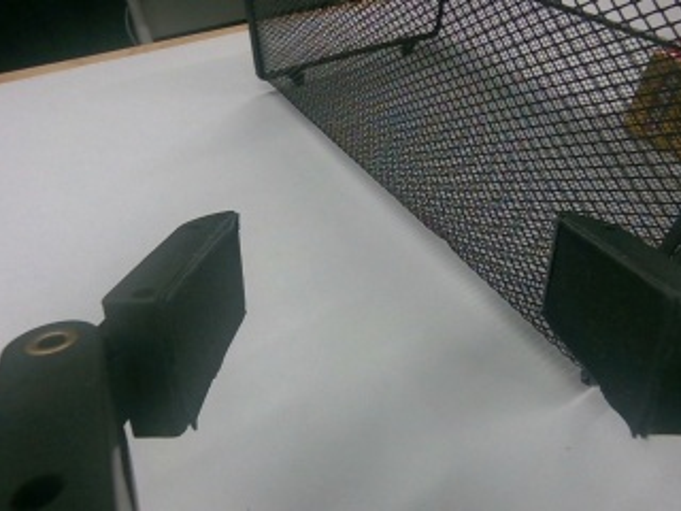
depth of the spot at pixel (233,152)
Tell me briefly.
Approximately 0.304 m.
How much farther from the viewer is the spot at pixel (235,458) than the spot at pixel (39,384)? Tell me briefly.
I'd say 0.095 m.
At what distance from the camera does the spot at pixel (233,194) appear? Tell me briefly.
0.270 m.
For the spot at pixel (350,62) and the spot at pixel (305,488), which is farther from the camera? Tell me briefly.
The spot at pixel (350,62) is further.
